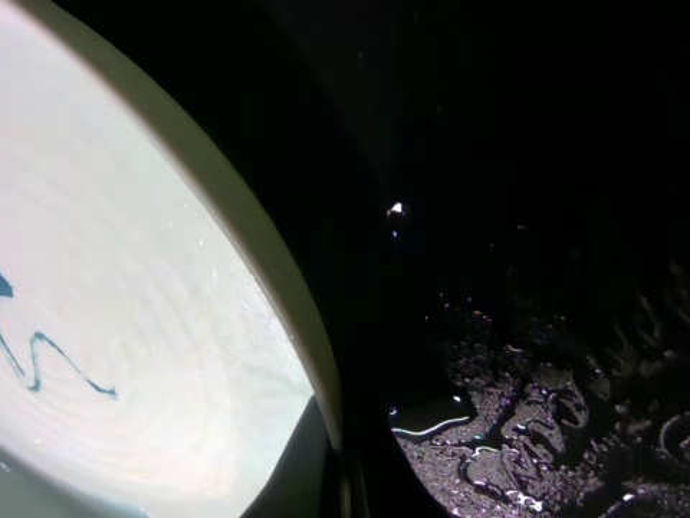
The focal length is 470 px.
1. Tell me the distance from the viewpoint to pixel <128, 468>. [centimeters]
16
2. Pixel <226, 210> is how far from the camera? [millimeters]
84
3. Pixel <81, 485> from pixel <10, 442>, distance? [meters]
0.03
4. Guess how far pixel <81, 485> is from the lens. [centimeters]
17
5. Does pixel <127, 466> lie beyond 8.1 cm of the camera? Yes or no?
Yes.
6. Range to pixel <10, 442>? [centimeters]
18
